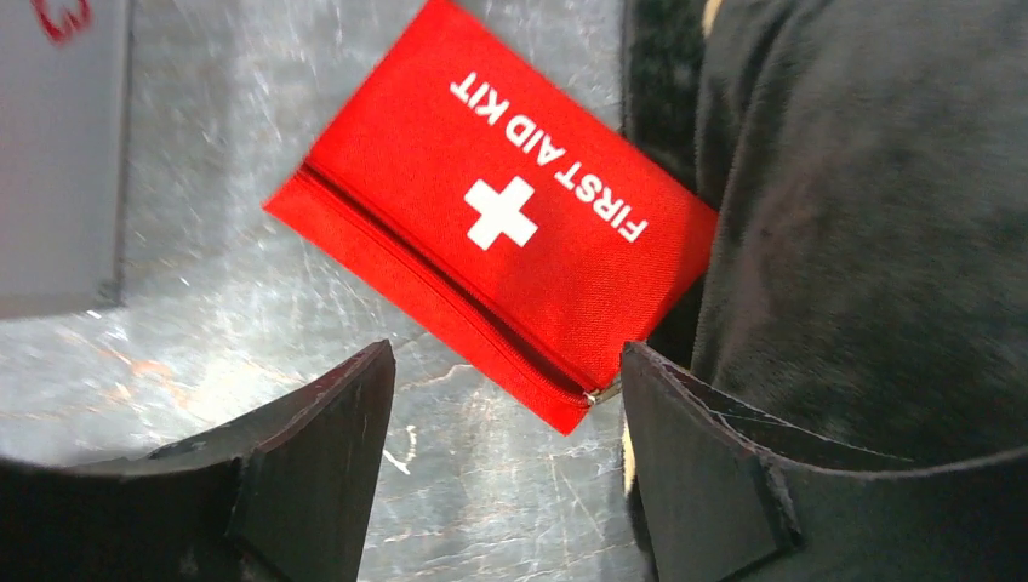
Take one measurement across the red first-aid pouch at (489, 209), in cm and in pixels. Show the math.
Real span ≈ 18.0 cm
Edge pixels: (352, 99), (646, 335)
Span in pixels = √((646 - 352)² + (335 - 99)²) = 377 px
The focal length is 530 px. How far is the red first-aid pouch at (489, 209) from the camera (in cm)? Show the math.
Distance from the camera = focal length × real span / span in pixels = 530 × 18.0 / 377 = 25.3 cm
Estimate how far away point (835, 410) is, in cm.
16.2
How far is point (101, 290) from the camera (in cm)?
24.6
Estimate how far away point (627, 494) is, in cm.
28.3
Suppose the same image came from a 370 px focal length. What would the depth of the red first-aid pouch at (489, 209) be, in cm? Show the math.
Distance from the camera = focal length × real span / span in pixels = 370 × 18.0 / 377 = 17.7 cm
